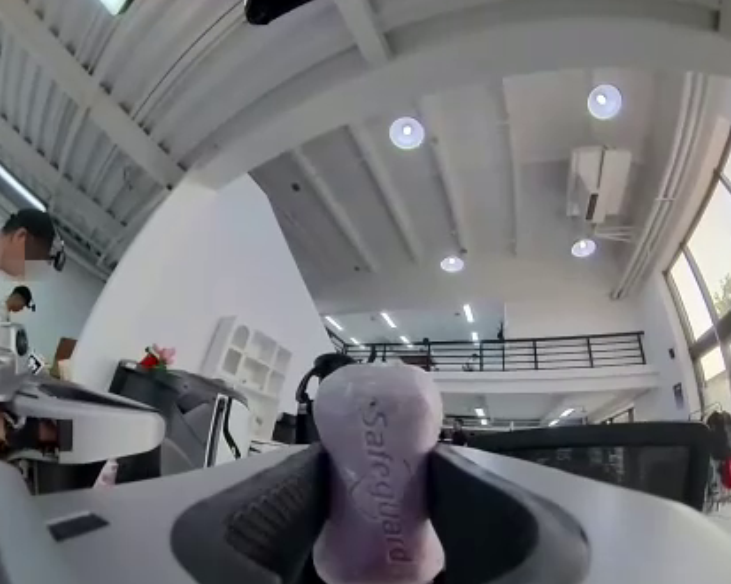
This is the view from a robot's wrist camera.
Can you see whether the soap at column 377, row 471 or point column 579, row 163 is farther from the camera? Point column 579, row 163
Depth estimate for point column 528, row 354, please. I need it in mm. 4856 mm
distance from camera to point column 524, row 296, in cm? 544.1 cm
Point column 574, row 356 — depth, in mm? 4407 mm
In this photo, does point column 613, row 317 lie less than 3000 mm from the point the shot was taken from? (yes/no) No
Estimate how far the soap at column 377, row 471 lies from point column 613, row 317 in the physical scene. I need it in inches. 267.2 in
